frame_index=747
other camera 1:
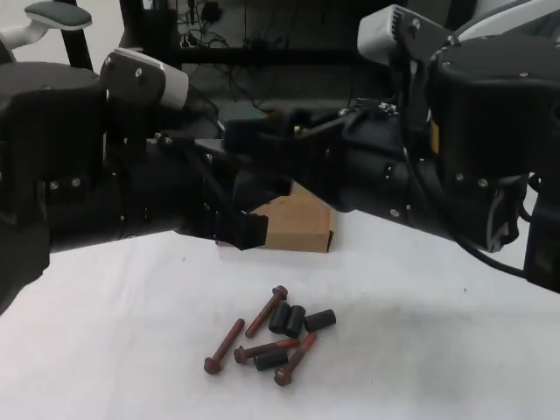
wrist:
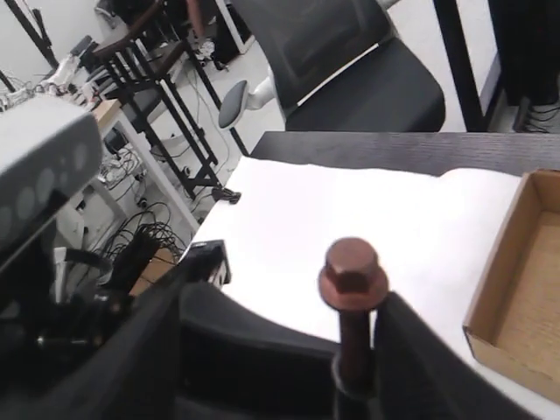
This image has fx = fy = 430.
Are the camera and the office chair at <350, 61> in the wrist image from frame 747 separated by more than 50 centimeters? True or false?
true
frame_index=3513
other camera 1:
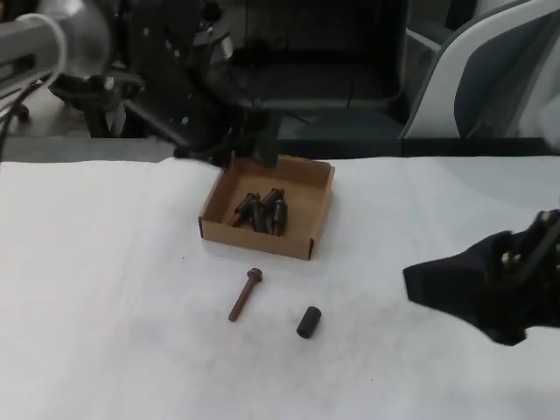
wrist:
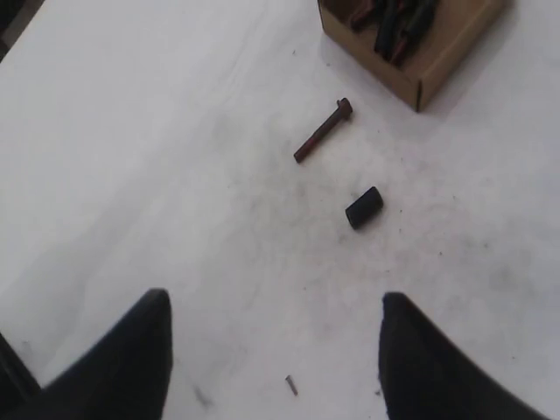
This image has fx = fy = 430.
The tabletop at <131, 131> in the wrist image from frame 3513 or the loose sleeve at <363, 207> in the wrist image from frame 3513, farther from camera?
Between the tabletop at <131, 131> in the wrist image from frame 3513 and the loose sleeve at <363, 207> in the wrist image from frame 3513, the object deeper in the scene is the tabletop.
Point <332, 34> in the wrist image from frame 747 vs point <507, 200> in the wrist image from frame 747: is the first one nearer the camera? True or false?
false
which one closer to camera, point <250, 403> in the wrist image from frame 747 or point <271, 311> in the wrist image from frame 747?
Of point <271, 311> in the wrist image from frame 747 and point <250, 403> in the wrist image from frame 747, the one nearer the lens is point <250, 403> in the wrist image from frame 747.
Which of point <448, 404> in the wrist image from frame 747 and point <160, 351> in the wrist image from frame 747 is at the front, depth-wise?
Of point <448, 404> in the wrist image from frame 747 and point <160, 351> in the wrist image from frame 747, the shallower in depth is point <448, 404> in the wrist image from frame 747.
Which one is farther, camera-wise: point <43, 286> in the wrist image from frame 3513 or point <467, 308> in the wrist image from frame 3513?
Of the pair point <43, 286> in the wrist image from frame 3513 and point <467, 308> in the wrist image from frame 3513, the one farther out is point <43, 286> in the wrist image from frame 3513.
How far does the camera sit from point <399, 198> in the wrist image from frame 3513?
In camera coordinates, point <399, 198> in the wrist image from frame 3513 has a depth of 35.5 centimeters.
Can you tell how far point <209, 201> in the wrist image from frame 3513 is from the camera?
Relative to the camera, point <209, 201> in the wrist image from frame 3513 sits at a depth of 40.7 centimeters.
